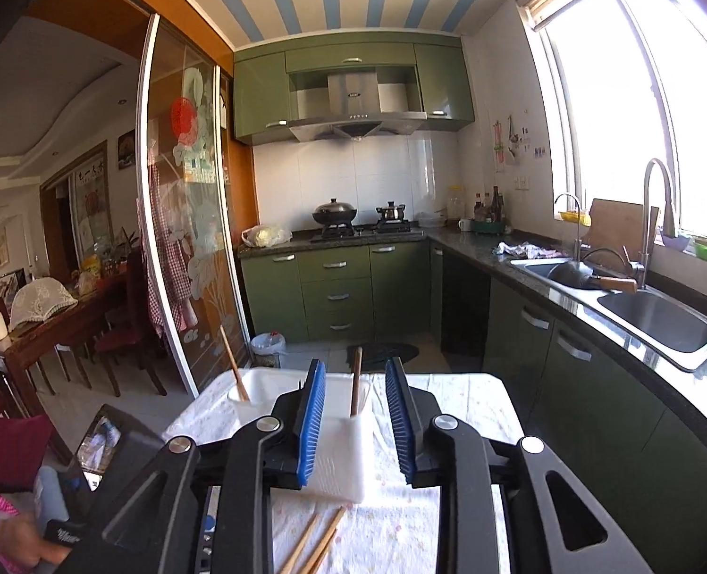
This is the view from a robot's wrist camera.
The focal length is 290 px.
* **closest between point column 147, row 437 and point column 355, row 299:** point column 147, row 437
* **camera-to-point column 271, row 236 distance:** 1.92 metres
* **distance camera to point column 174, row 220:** 1.16 metres
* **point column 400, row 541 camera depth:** 0.22 metres
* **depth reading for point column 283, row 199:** 2.30 metres
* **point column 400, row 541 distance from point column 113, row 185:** 3.56 metres
